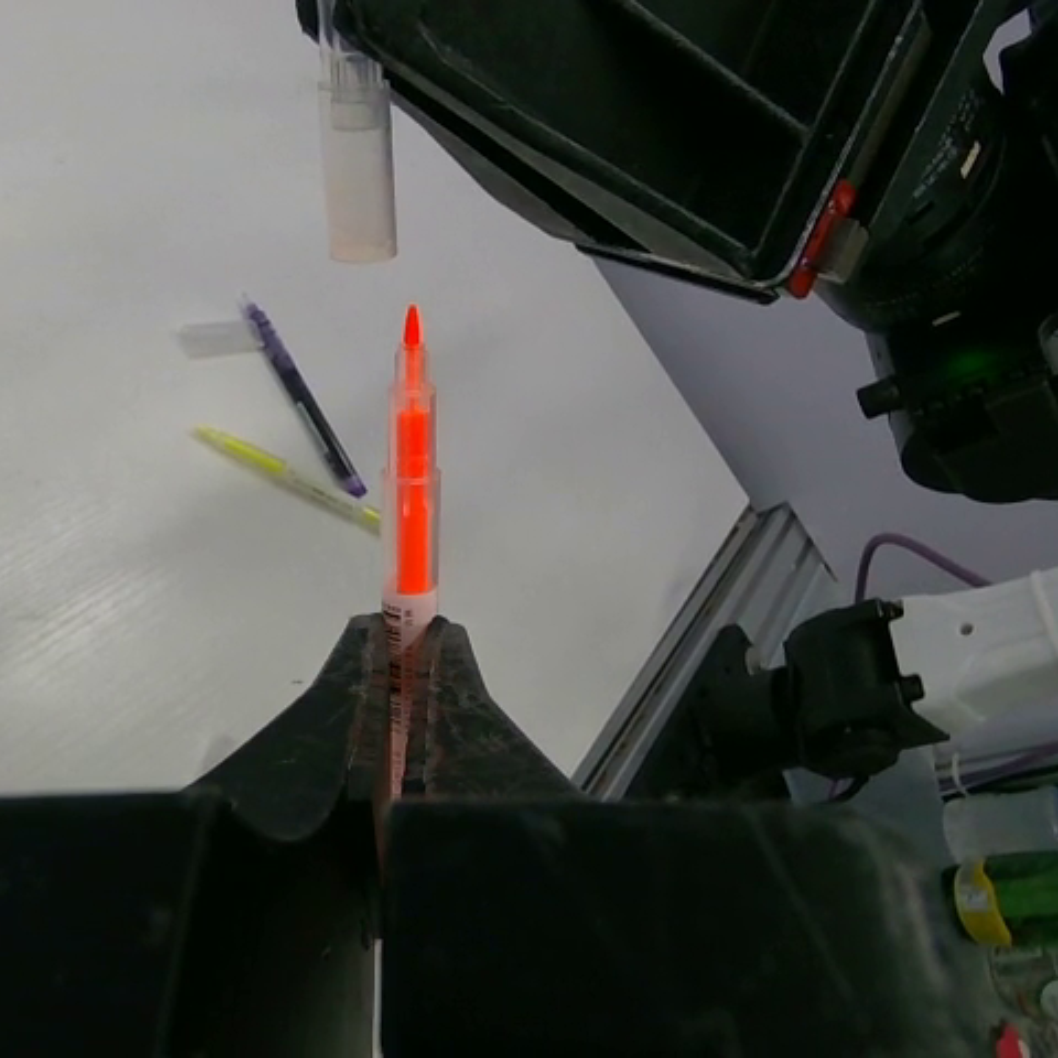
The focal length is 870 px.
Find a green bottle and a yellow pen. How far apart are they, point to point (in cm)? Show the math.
Green bottle: at (1032, 898), depth ≈ 64.9 cm
Yellow pen: at (272, 468), depth ≈ 41.9 cm
Offset in the image plane ≈ 61.3 cm
Depth offset = 64.9 − 41.9 = 23.0 cm
Total distance = √(offset in the image plane² + depth offset²) = √(61.3² + 23.0²) = 65.5 cm
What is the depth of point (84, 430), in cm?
36.4
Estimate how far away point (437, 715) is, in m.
0.10
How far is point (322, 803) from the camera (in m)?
0.07
